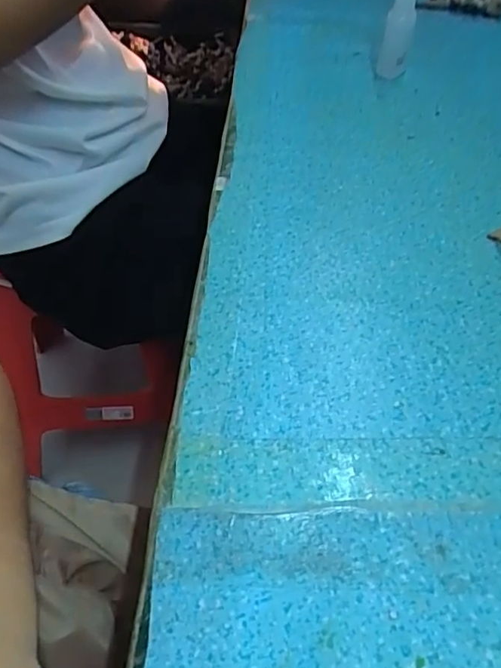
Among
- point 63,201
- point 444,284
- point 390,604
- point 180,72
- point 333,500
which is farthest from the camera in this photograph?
point 180,72

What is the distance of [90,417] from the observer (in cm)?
89.0

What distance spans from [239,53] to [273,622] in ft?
1.589

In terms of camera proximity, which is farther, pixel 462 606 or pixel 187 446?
pixel 187 446

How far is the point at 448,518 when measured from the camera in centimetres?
22.5

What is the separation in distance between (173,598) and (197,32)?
3.703ft

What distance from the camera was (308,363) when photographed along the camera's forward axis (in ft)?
0.919

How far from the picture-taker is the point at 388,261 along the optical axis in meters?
0.332

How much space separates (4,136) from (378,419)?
464 mm

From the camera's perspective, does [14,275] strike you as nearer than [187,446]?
No

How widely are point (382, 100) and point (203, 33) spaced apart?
77.3cm

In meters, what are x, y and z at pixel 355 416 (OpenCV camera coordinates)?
(0.049, 0.039, 0.260)

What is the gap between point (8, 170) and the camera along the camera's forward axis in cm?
54.4

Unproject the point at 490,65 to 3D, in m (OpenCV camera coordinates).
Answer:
(0.218, -0.243, 0.518)

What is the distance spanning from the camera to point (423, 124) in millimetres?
440

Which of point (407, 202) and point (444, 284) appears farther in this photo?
point (407, 202)

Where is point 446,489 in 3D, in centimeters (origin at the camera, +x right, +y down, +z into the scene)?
(8.3, 6.6, 23.5)

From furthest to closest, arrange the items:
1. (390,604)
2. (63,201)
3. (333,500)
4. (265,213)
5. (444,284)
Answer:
(63,201) → (265,213) → (444,284) → (333,500) → (390,604)

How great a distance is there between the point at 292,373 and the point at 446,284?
112 mm

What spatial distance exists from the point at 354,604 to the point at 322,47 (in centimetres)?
48.2

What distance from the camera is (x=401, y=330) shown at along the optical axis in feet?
0.970

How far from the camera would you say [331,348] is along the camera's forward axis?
0.287 meters

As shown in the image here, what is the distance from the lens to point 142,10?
103.3 cm
